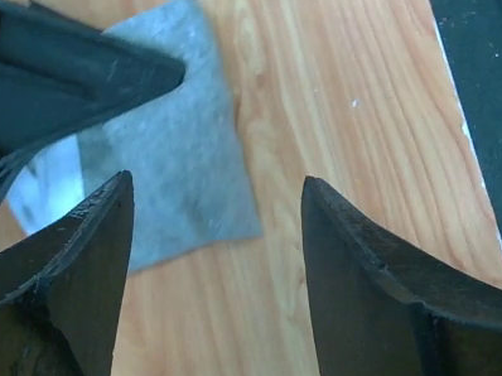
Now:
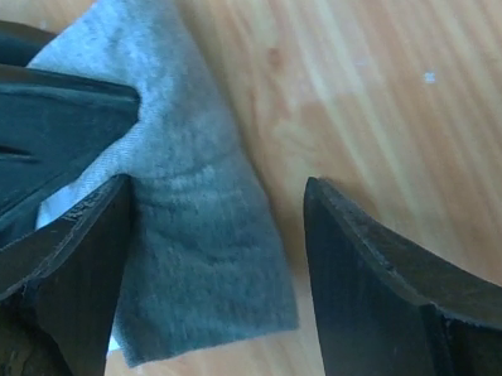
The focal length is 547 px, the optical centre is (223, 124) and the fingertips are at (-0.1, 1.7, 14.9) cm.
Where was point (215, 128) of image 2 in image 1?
[223, 108]
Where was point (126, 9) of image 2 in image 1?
[191, 7]
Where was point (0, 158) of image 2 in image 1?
[66, 89]
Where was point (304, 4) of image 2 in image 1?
[286, 51]
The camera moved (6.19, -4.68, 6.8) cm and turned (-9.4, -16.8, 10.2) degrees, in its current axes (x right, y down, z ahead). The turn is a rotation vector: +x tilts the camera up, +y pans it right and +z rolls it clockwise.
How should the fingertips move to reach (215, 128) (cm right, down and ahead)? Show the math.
In image 1: (223, 108)
Lens distortion: small
With the camera's turn undone = (223, 108) rotated by (9.4, 16.8, -10.2) degrees = (378, -1)
Shift in x = 378 - 215 = 163 px
Pixels from centre = 378 - 223 = 155 px
Depth = (focal length · move right - pixels from centre · move ahead) / shift = (547 · 6.19 - 155 · 6.8) / 163 = (3385.93 - 1054) / 163 = 2331.93 / 163 = 14.3 cm
Right of the camera = (x - centre x) · depth / focal length = (215 - 223) · 14.3 / 547 = -0.2 cm
Down from the camera = (y - centre y) · depth / focal length = (128 - 124) · 14.3 / 547 = 0.1 cm
Offset = (right, down, depth) - fingertips = (-0.2, 0.1, 14.3) - (-0.1, 1.7, 14.9) = (-0.1, -1.6, -0.6) cm
Would closing now pinch that exact spot? maybe
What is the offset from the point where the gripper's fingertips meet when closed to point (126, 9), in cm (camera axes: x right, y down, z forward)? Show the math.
In image 1: (191, 7)
Lens distortion: small
With the camera's turn undone = (191, 7) rotated by (9.4, 16.8, -10.2) degrees = (325, -102)
Shift in x = 325 - 126 = 199 px
Pixels from centre = 325 - 223 = 102 px
Depth = (focal length · move right - pixels from centre · move ahead) / shift = (547 · 6.19 - 102 · 6.8) / 199 = (3385.93 - 693.6) / 199 = 2692.33 / 199 = 13.5 cm
Right of the camera = (x - centre x) · depth / focal length = (126 - 223) · 13.5 / 547 = -2.4 cm
Down from the camera = (y - centre y) · depth / focal length = (9 - 124) · 13.5 / 547 = -2.8 cm
Offset = (right, down, depth) - fingertips = (-2.4, -2.8, 13.5) - (-0.1, 1.7, 14.9) = (-2.3, -4.5, -1.4) cm
Would closing now pinch that exact spot? no
